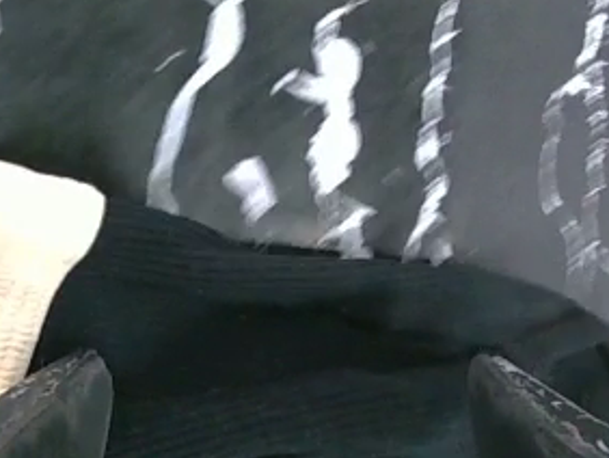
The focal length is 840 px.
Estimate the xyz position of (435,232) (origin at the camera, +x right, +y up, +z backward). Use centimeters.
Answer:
(2.8, -0.1, -18.5)

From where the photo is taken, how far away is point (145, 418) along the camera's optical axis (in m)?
0.152

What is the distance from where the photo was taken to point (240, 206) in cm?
16.2

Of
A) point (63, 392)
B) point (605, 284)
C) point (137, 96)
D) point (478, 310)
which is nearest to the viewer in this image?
point (63, 392)

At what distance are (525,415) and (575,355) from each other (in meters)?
0.088

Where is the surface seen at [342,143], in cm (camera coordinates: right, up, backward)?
(0.8, 1.7, -17.2)

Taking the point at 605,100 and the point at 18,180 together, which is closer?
the point at 18,180

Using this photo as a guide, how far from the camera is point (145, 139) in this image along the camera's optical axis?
0.500 ft

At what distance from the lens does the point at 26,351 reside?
140mm

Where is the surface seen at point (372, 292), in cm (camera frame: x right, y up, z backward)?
(1.4, -1.3, -17.5)

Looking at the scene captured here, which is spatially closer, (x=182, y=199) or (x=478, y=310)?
(x=182, y=199)

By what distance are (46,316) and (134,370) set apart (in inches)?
0.77

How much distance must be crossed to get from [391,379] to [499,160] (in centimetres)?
5.5

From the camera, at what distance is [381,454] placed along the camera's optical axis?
0.576 feet

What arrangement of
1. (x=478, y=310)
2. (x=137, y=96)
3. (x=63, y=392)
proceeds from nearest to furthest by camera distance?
(x=63, y=392) → (x=137, y=96) → (x=478, y=310)

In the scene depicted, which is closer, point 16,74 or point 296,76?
point 16,74

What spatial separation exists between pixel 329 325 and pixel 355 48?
56 millimetres

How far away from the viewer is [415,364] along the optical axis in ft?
0.596

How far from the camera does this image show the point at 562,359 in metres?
0.202

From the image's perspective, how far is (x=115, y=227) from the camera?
0.484ft

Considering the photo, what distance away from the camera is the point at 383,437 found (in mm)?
176

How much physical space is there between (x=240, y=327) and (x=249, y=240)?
0.055 ft

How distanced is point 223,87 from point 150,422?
63 mm
